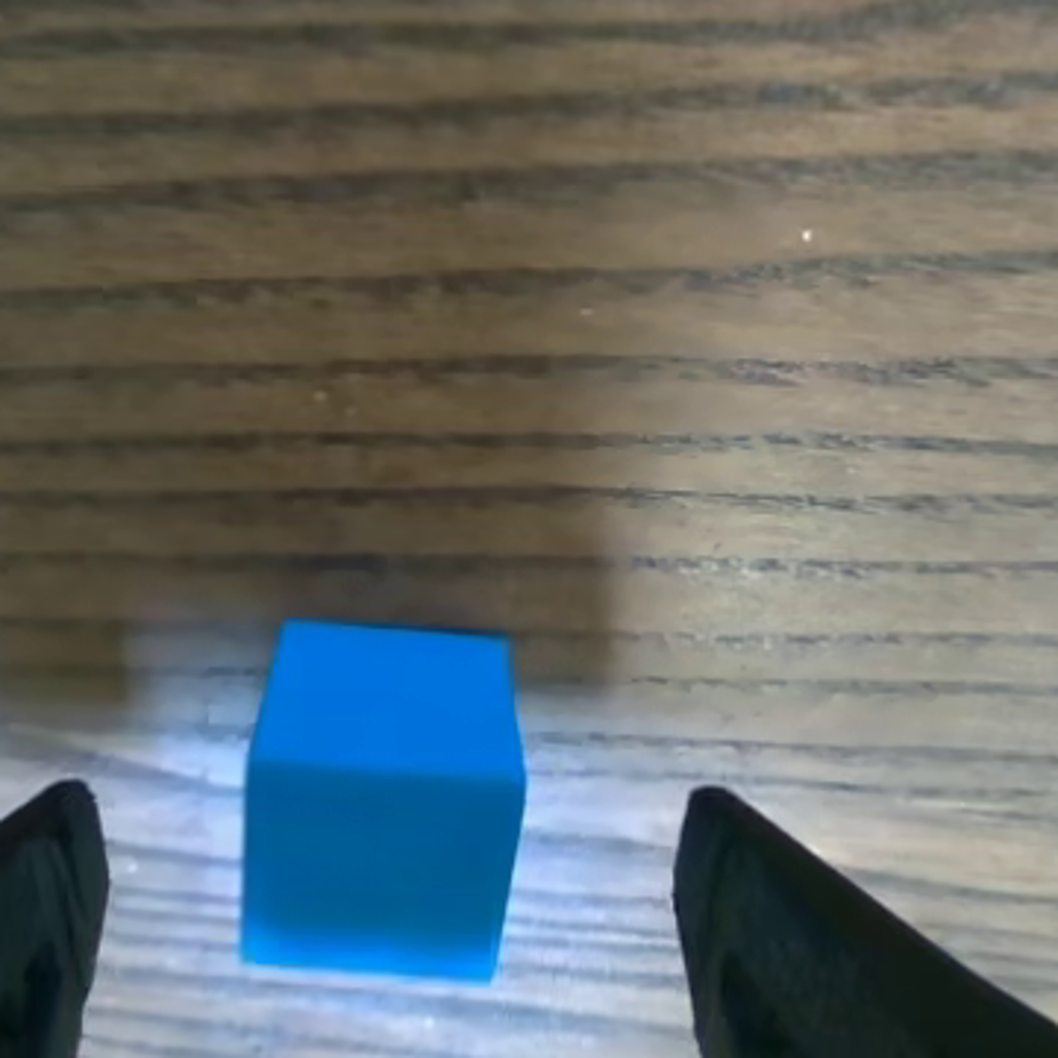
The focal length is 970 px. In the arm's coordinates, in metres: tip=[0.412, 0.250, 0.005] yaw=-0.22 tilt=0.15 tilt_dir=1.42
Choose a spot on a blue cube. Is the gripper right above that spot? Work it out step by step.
Blue cube: pixel (383, 794)
Where the gripper would land: (395, 834)
Offset right in the picture ≈ -0.001 m
Offset up in the picture ≈ 0.009 m
Picture right, in the arm's axes = (cos(yaw), sin(yaw)) = (cos(-0.22), sin(-0.22)) = (0.976, -0.218)
Picture up, in the arm's axes = (-sin(yaw), cos(yaw)) = (0.218, 0.976)
Move = offset right * picture right + offset up * picture up = -0.001 * (0.976, -0.218) + 0.009 * (0.218, 0.976) = (0.001, 0.009) m
Goal = tip + move = (0.412, 0.250) + (0.001, 0.009) = (0.413, 0.259) m
Distance to move = sqrt(0.001^2 + 0.009^2) = 0.009 m
Lined up (within 0.02 m)? 0.009 < 0.02, so yes
